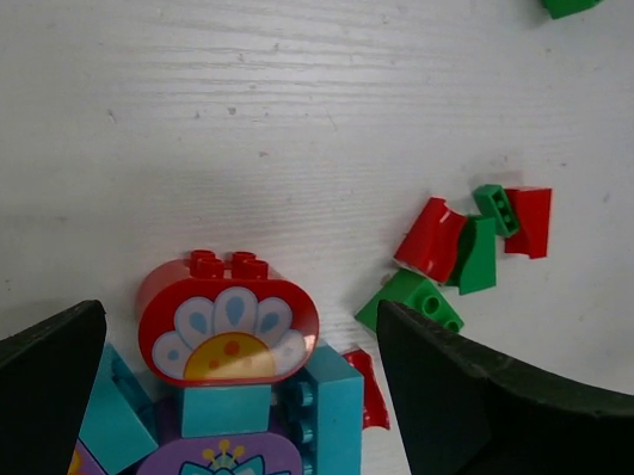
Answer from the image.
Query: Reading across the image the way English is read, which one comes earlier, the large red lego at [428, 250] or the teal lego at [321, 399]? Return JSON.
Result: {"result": "the teal lego"}
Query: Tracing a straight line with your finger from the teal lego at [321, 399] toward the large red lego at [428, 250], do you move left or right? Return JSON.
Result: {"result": "right"}
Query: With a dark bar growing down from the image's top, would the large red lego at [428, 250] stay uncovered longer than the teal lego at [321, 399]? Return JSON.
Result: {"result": "no"}
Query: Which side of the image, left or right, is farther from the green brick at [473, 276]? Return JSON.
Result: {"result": "left"}
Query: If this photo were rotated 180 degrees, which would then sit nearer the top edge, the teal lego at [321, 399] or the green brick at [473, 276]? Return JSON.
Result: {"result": "the teal lego"}
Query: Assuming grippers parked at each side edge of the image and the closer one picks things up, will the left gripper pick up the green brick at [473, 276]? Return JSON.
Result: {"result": "no"}
